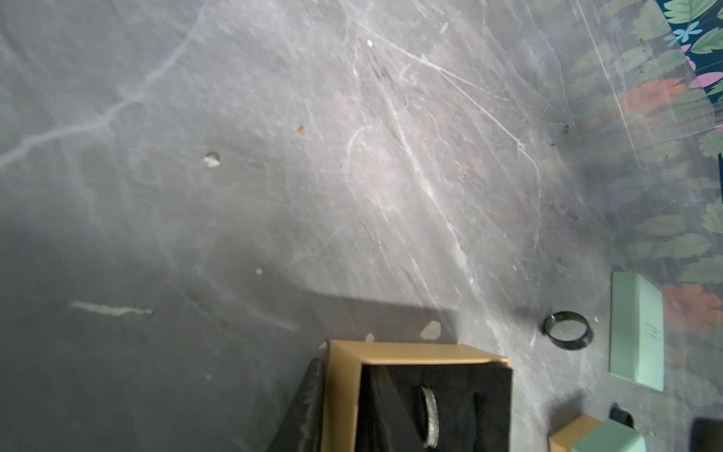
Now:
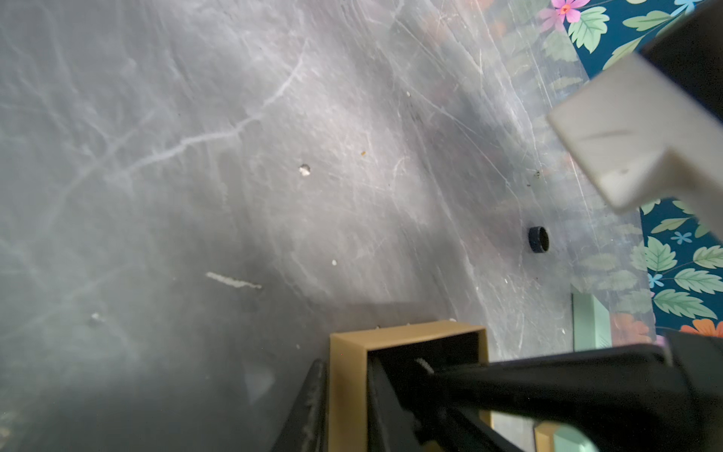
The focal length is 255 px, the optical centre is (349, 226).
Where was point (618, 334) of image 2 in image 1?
[676, 314]
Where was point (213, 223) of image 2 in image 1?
[77, 241]
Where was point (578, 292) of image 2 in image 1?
[619, 271]
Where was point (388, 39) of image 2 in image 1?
out of view
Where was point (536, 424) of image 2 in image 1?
[551, 432]
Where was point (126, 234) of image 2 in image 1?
out of view
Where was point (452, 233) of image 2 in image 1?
[436, 216]
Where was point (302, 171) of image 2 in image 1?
[208, 161]
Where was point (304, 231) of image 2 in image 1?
[213, 237]
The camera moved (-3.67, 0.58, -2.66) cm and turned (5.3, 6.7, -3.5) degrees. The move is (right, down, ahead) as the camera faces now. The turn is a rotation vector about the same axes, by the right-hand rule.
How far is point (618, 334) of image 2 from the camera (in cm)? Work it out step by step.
Match in image 1: (676, 314)
Lens distortion: small, but non-square pixels can throw off triangulation
Depth by eye ≈ 32.8 cm
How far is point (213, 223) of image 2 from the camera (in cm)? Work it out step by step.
Match in image 1: (77, 241)
Lens distortion: small
Corrected for the turn = (77, 241) rotated by (-5.3, -6.7, 3.5) degrees = (0, 249)
Shift in x = 0 - 213 = -213 px
Pixels from centre = 0 - 349 = -349 px
Depth = (focal length × move right - pixels from centre × move ahead) / shift = (255 × (-3.67) - (-349) × (-2.66)) / (-213) = (-935.85 - 928.34) / (-213) = -1864.19 / (-213) = 8.8 cm
